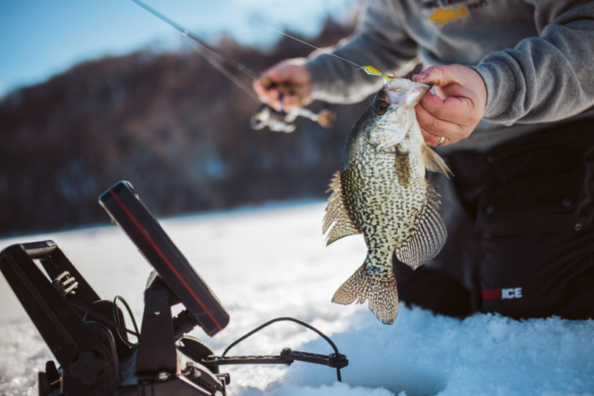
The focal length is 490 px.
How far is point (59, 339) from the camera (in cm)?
49.0
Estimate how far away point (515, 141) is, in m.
0.793
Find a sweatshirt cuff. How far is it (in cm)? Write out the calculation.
Position in the image: (498, 87)
Edges: (496, 58), (500, 122)
Span in pixels = sqrt((500 - 496)^2 + (122 - 58)^2) = 64 px
Real span: about 7.8 cm
Depth = focal length * real span / span in pixels = 490 * 7.8 / 64 = 59.7 cm
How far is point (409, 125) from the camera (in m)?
0.568
